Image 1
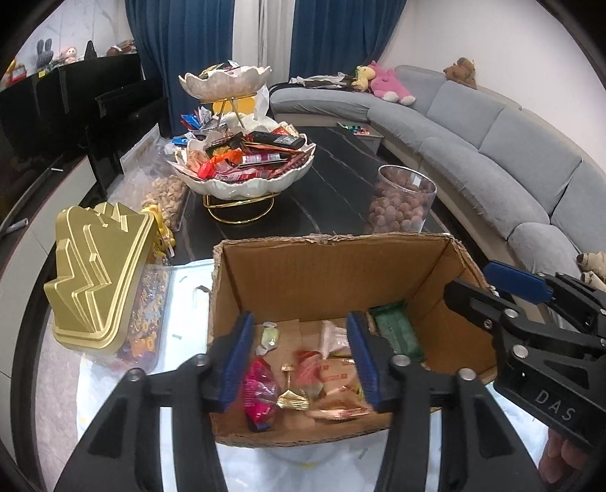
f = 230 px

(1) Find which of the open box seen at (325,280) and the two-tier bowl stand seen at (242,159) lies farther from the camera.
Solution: The two-tier bowl stand.
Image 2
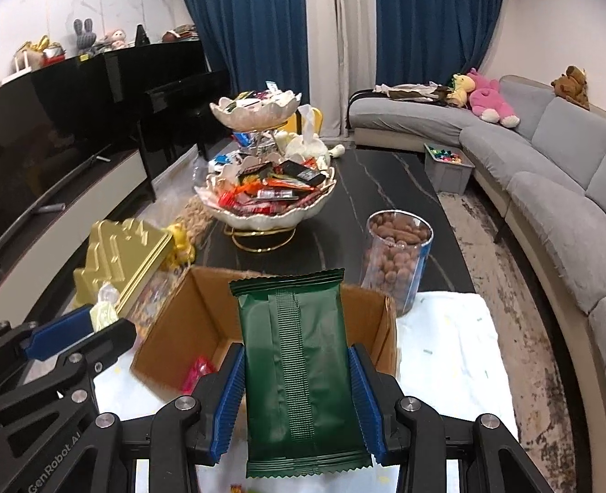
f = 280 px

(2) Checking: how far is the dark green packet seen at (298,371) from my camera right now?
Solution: 10.6 cm.
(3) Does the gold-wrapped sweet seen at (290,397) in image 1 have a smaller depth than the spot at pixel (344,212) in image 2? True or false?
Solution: True.
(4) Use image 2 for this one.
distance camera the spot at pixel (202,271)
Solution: 30.8 cm.
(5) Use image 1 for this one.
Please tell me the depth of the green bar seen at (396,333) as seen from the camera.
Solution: 26.4 cm.
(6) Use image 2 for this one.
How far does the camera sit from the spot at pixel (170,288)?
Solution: 45.6 cm.
